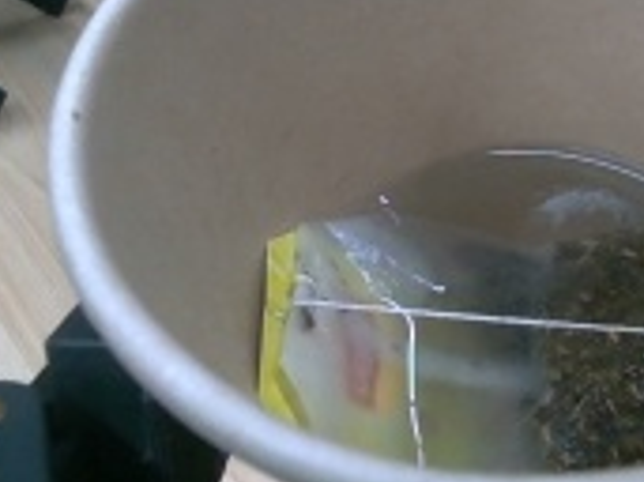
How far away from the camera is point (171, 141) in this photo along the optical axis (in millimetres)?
85

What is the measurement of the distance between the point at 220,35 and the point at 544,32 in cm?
4.7

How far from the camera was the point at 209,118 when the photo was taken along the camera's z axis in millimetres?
90

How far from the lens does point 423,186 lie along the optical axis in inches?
5.04

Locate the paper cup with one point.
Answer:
[566, 193]

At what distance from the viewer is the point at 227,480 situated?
26.5cm

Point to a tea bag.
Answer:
[529,355]

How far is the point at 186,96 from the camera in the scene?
0.284 feet

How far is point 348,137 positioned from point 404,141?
0.038 ft

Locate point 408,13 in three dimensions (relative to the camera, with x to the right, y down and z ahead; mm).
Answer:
(11, -30, 106)

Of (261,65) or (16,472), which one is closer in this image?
(16,472)

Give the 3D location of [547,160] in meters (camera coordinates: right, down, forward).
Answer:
(0.036, -0.013, 0.127)

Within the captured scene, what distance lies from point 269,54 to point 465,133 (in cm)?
4.2

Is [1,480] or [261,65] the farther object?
[261,65]

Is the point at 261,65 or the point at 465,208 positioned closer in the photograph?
the point at 261,65

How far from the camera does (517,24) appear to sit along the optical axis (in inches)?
4.31

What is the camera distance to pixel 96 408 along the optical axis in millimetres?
75

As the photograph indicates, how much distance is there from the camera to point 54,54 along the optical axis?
0.42m

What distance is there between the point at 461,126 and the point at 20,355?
233 millimetres
